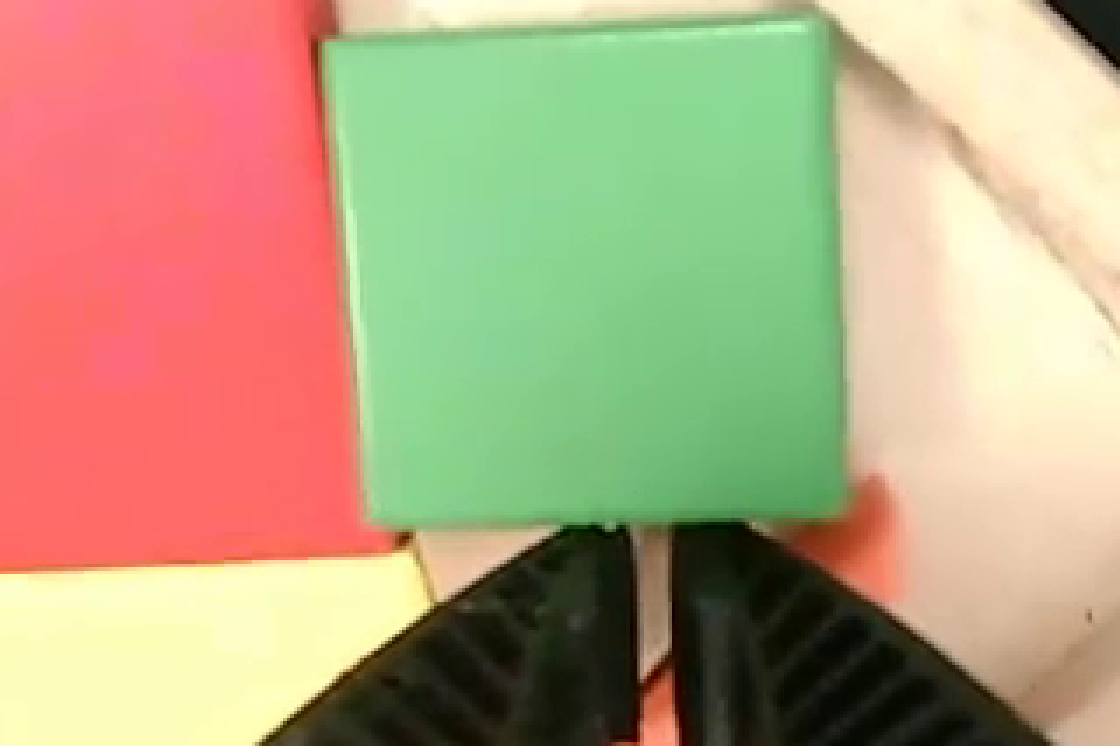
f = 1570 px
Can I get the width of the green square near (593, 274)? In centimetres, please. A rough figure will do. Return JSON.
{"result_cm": 4}

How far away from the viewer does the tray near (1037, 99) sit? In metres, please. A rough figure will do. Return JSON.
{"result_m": 0.11}

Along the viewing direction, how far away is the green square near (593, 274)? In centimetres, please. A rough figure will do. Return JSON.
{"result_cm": 11}

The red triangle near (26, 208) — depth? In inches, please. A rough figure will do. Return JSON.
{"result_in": 5}

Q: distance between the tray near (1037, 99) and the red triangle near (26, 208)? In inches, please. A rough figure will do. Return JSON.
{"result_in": 3}

